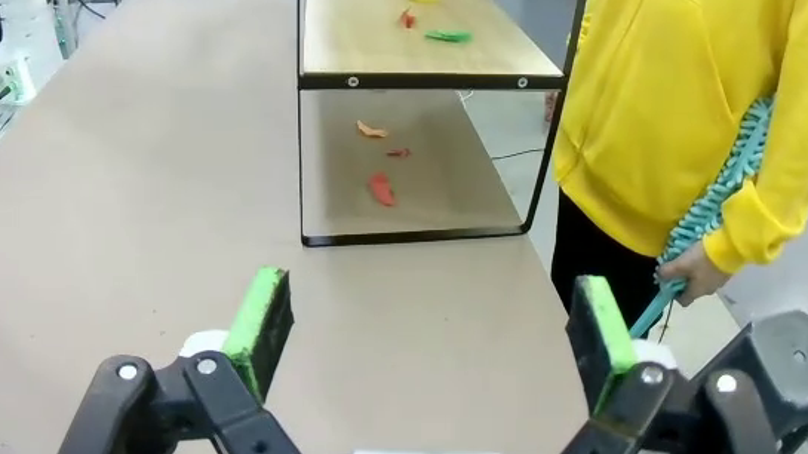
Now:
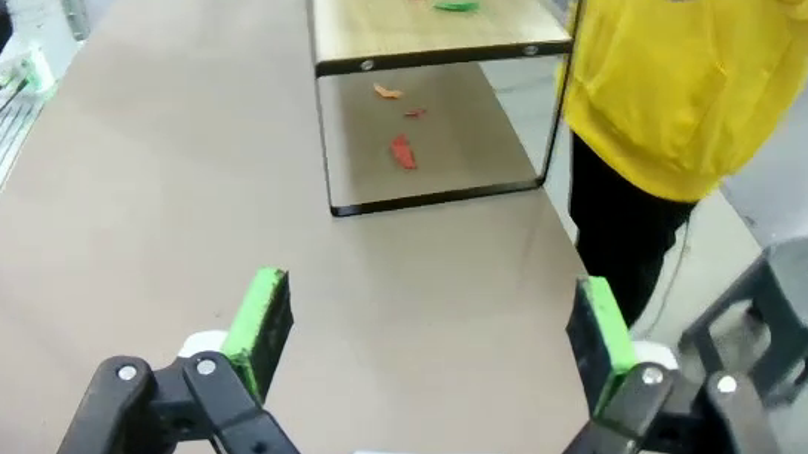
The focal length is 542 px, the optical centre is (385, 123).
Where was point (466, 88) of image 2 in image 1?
[451, 133]
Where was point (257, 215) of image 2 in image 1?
[223, 239]
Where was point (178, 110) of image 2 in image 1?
[155, 131]
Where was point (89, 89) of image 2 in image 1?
[69, 103]
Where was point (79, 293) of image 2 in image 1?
[29, 298]
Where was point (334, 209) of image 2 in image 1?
[305, 239]
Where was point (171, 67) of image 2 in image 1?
[153, 90]
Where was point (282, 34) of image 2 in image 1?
[269, 69]
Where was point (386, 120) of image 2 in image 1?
[367, 157]
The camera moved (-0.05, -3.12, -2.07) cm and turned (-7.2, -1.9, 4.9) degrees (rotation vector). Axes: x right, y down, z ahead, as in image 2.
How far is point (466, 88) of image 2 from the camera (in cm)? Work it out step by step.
Match in image 1: (451, 133)
Lens distortion: small
Without the rotation = (451, 133) rotated by (7.2, 1.9, -4.9) degrees = (467, 58)
Shift in y = 58 - 88 = -30 px
Pixels from centre = 58 - 123 = -65 px
Depth = (focal length * move down - pixels from centre * move ahead) / shift = (542 * (-3.12) - (-65) * (-2.07)) / (-30) = (-1691.04 - 134.55) / (-30) = -1825.59 / (-30) = 60.9 cm
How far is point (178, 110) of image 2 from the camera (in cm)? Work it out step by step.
Match in image 1: (155, 131)
Lens distortion: too large to triangulate
Depth ≈ 66.8 cm
